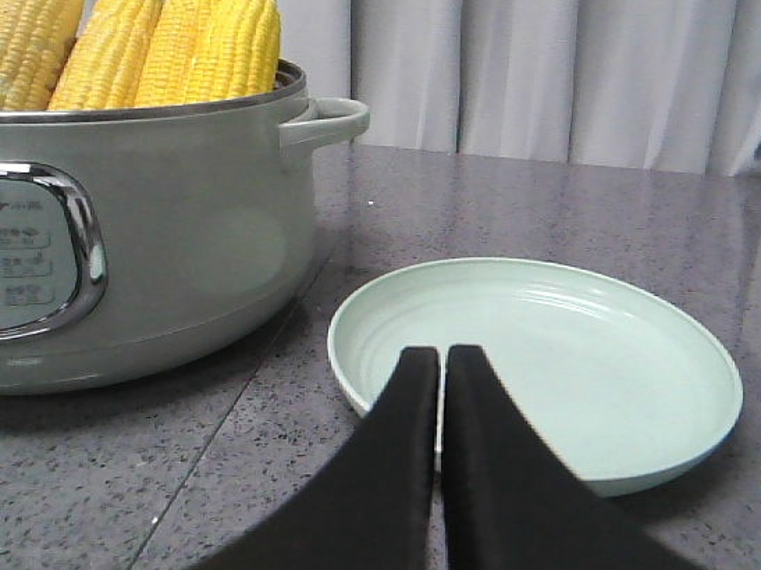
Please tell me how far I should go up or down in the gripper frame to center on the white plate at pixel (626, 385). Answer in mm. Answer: Move 127 mm down.
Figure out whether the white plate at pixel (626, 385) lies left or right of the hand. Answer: right
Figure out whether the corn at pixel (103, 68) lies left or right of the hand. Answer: left
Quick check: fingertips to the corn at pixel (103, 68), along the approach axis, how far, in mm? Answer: 311 mm or so.
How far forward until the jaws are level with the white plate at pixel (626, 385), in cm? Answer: That'd be 18.9 cm.
